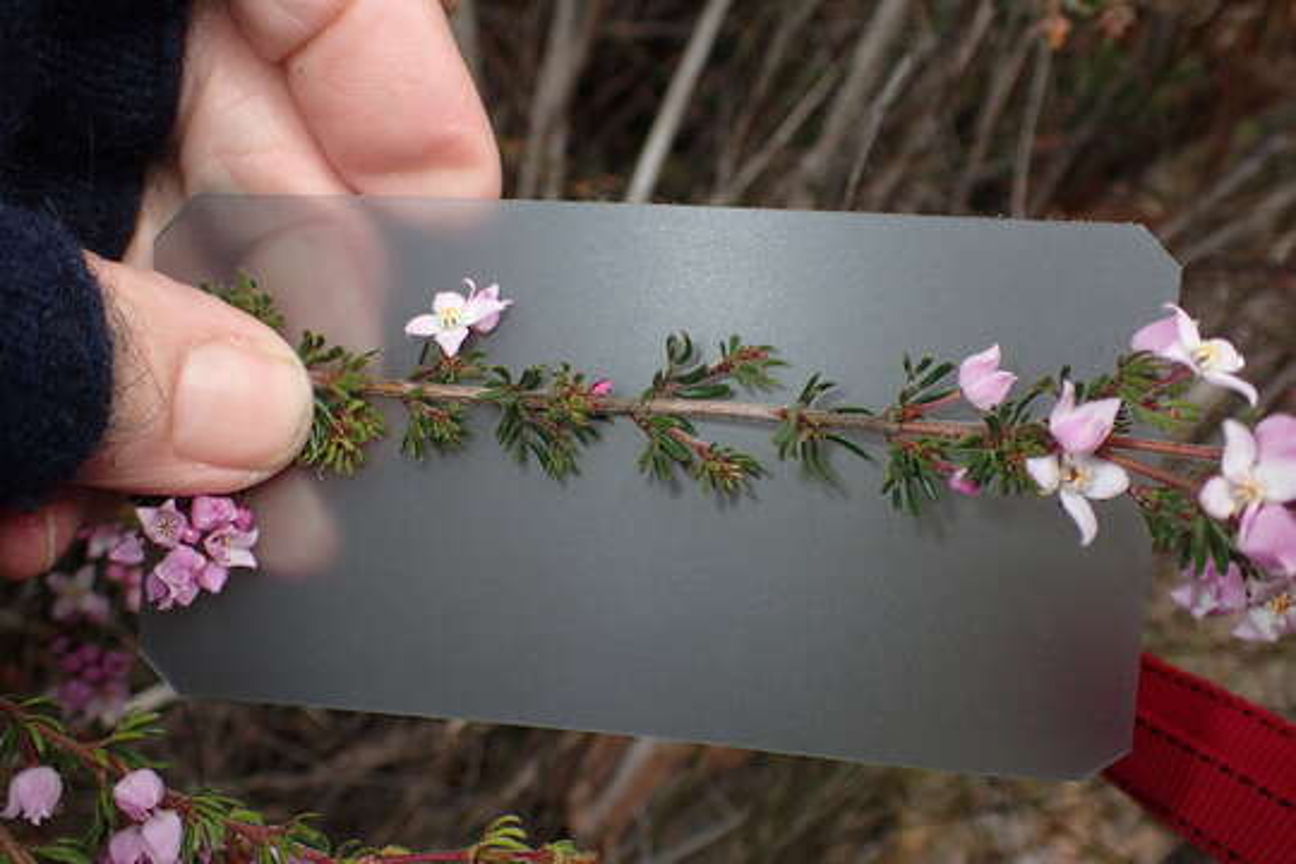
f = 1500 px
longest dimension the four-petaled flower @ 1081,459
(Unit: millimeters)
Roughly 15 millimeters.
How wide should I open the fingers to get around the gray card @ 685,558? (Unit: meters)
Roughly 0.058 meters.
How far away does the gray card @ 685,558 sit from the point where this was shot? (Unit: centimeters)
That's 16.6 centimeters.
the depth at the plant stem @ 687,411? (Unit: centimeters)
Roughly 16.2 centimeters from the viewpoint.
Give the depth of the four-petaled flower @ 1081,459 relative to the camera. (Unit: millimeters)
The depth is 145 millimeters.
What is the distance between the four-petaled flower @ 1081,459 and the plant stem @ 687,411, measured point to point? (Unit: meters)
Looks like 0.042 meters.
